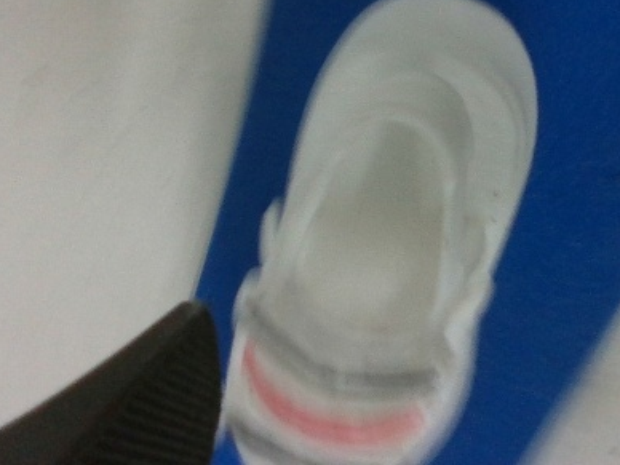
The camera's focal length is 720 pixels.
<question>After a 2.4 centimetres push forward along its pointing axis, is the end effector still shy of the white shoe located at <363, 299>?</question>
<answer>yes</answer>
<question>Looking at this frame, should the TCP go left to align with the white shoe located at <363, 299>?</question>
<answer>yes</answer>
